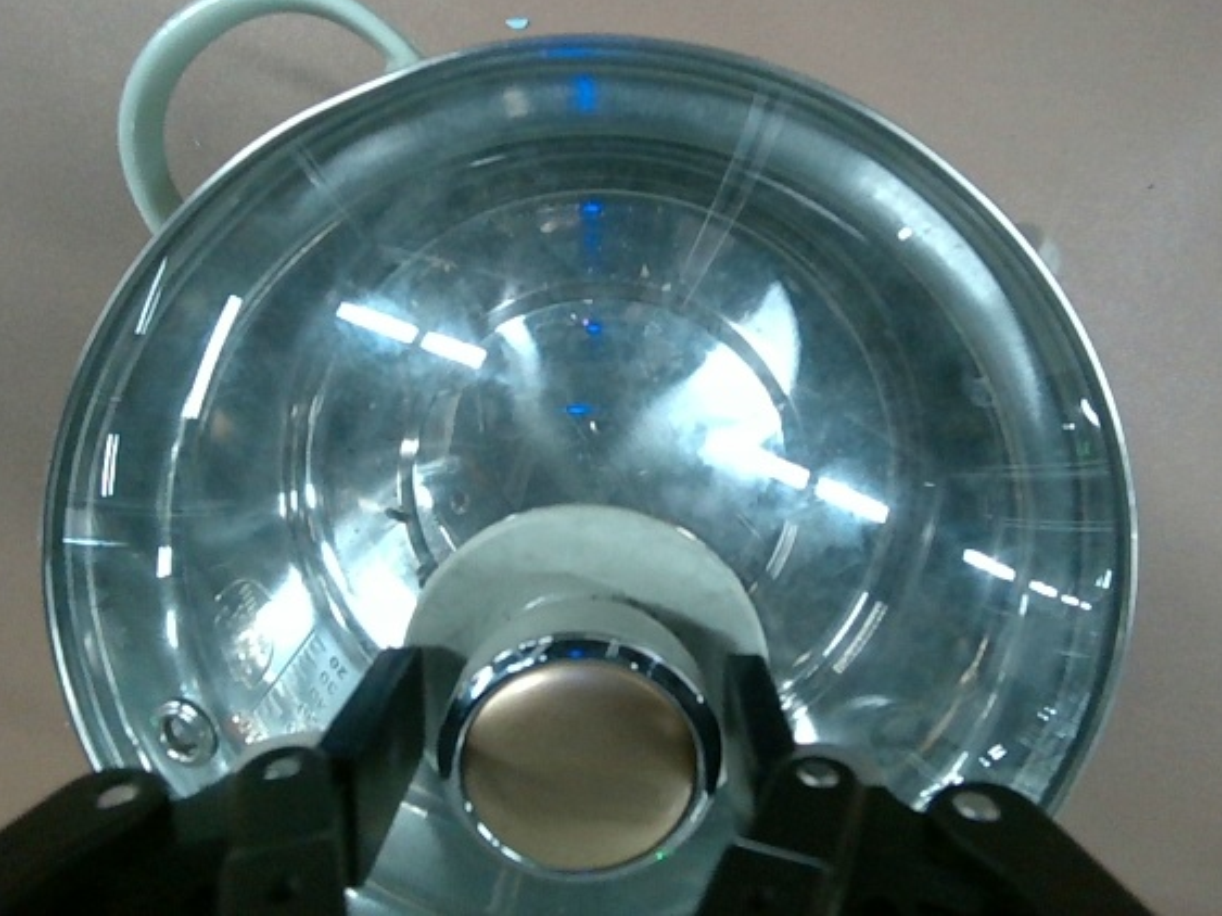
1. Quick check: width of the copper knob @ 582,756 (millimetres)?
37
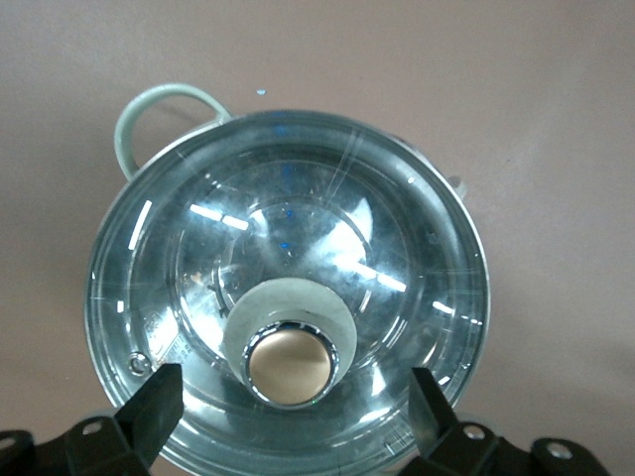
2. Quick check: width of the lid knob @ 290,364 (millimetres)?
36
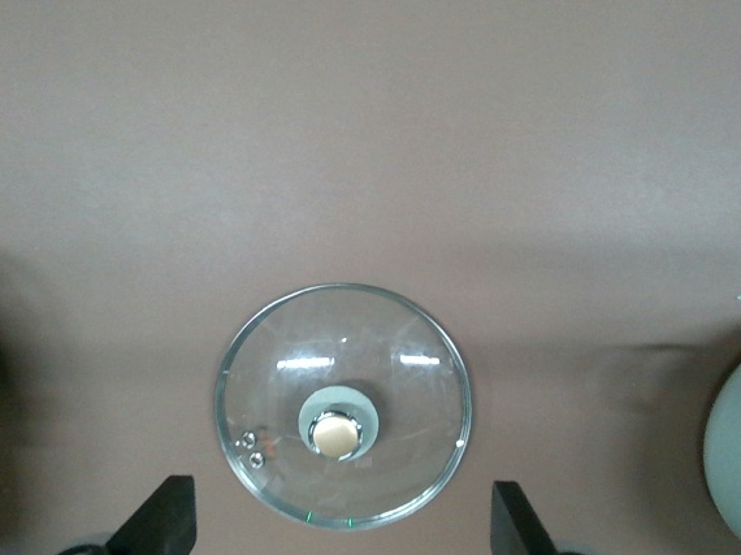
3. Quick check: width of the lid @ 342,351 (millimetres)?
243
